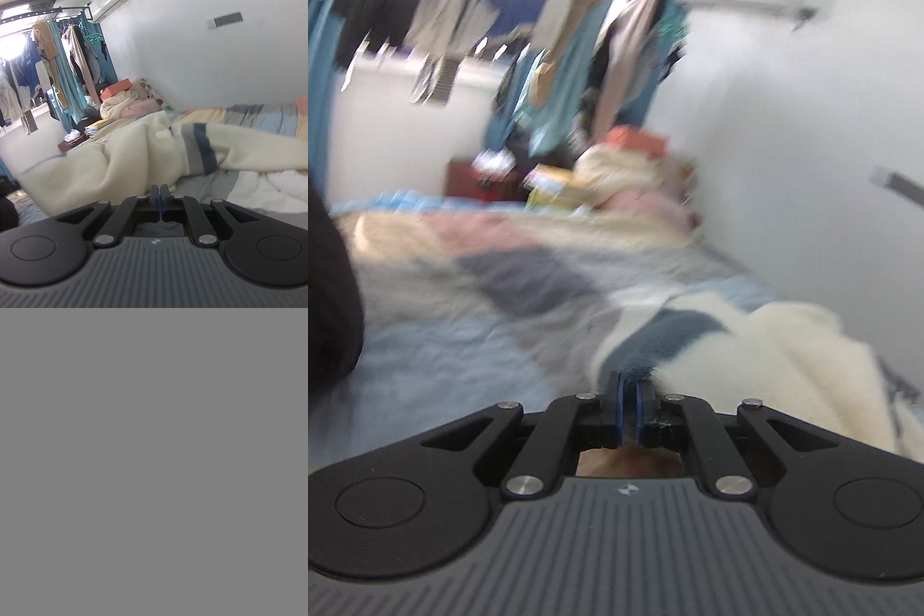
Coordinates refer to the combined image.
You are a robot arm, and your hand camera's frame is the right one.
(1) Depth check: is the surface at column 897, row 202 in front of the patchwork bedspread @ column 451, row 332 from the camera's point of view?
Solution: no
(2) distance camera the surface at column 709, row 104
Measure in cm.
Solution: 204.2
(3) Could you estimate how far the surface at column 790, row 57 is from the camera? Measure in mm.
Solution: 1534
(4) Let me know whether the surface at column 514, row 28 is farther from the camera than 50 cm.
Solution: yes
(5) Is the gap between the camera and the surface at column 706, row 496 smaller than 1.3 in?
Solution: no
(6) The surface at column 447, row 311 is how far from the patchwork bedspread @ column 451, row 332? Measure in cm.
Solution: 4.2
